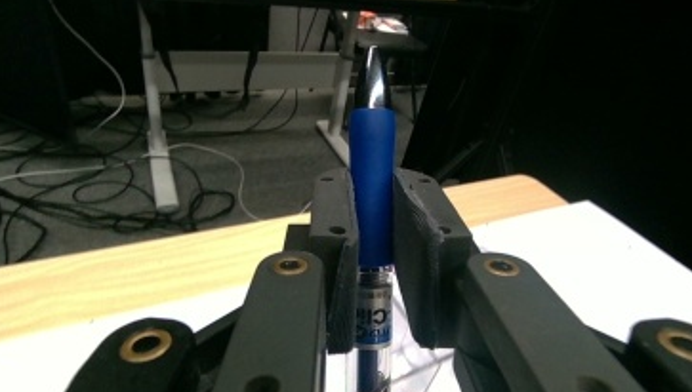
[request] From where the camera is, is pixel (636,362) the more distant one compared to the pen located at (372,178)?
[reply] no
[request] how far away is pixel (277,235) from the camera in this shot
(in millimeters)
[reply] 443
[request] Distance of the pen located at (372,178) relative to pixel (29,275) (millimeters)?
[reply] 381
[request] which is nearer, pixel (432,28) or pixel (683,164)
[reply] pixel (683,164)
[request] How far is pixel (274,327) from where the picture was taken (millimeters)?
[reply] 58
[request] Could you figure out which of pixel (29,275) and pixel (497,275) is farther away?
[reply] pixel (29,275)
